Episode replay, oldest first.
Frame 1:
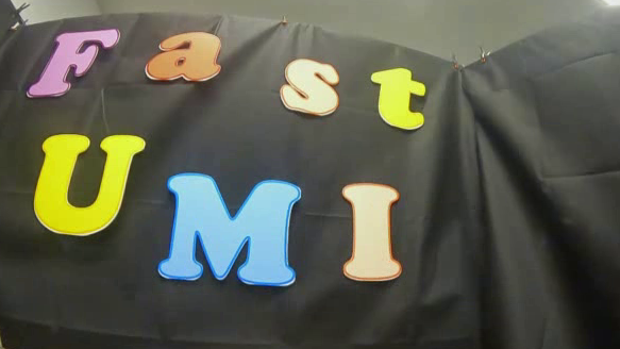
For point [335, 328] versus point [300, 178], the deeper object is point [300, 178].
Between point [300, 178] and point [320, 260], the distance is 9.6 inches.
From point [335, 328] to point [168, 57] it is 38.9 inches.
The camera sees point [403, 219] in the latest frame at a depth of 35.9 inches.
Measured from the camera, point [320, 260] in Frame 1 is 32.1 inches away.
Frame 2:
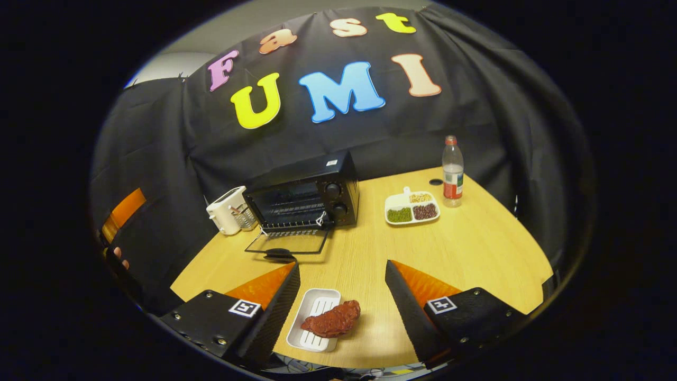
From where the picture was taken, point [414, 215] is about 16.8 inches away.
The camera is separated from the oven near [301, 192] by 26.4 inches.
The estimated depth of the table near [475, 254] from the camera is 9.7 inches.
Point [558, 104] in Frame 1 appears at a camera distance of 32.3 inches.
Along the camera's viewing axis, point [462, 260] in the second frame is 9.9 inches out.
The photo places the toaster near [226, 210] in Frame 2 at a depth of 23.1 inches.
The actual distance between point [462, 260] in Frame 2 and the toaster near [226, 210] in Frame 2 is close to 31.1 inches.
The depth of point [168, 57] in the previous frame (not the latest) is 36.8 inches.
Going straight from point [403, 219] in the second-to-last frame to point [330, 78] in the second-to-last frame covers 21.1 inches.
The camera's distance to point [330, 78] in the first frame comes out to 40.9 inches.
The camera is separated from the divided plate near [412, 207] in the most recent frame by 18.0 inches.
